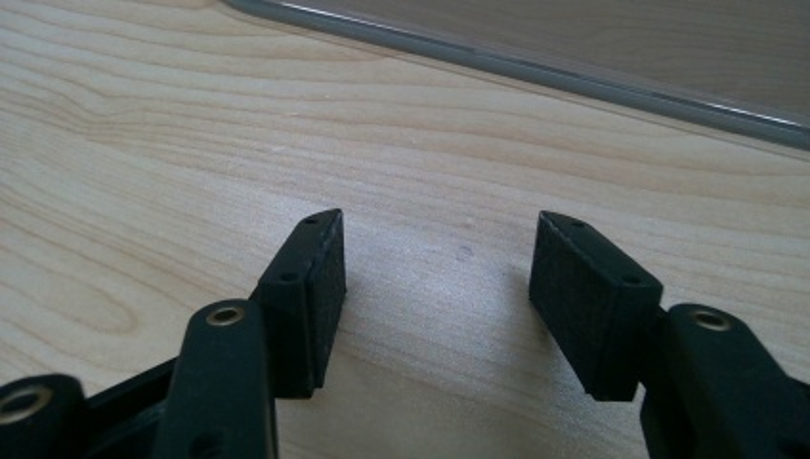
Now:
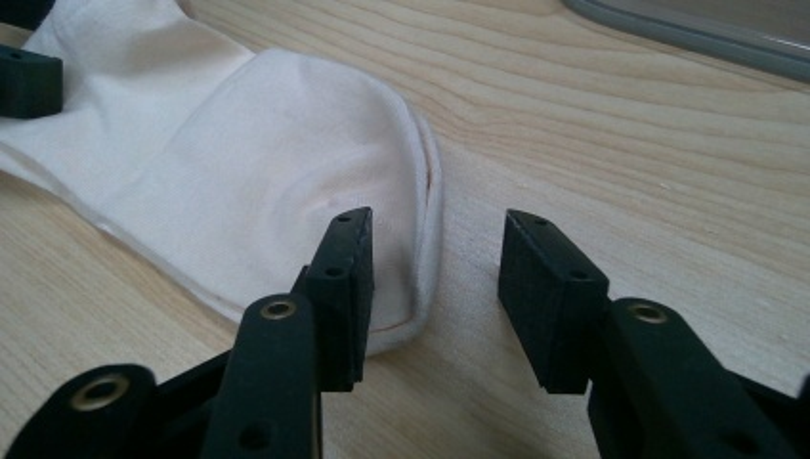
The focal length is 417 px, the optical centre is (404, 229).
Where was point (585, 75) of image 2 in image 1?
[220, 60]
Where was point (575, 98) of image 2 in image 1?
[205, 81]
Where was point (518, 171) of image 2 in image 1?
[132, 153]
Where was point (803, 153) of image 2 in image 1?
[382, 108]
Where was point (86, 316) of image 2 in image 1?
out of view
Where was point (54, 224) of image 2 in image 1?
out of view
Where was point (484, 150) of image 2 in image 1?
[104, 138]
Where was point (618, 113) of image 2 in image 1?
[239, 91]
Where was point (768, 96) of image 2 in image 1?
[369, 63]
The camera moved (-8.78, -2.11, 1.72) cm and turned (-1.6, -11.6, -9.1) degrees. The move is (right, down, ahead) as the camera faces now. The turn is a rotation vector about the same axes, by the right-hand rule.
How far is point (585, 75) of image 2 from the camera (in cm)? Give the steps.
In image 1: (220, 60)
Lens distortion: small
Without the rotation = (220, 60) rotated by (1.6, 11.6, 9.1) degrees = (340, 37)
Parallax in x = 340 − 585 = -245 px
Pixels from centre = 340 − 404 = -64 px
Depth = (focal length × move right − pixels from centre × move ahead) / parallax = (417 × (-8.78) − (-64) × 1.72) / (-245) = (-3661.26 − (-110.08)) / (-245) = -3551.18 / (-245) = 14.5 cm
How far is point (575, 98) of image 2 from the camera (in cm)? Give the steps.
In image 1: (205, 81)
Lens distortion: small
Without the rotation = (205, 81) rotated by (1.6, 11.6, 9.1) degrees = (323, 56)
Parallax in x = 323 − 575 = -252 px
Pixels from centre = 323 − 404 = -81 px
Depth = (focal length × move right − pixels from centre × move ahead) / parallax = (417 × (-8.78) − (-81) × 1.72) / (-252) = (-3661.26 − (-139.32)) / (-252) = -3521.94 / (-252) = 14.0 cm
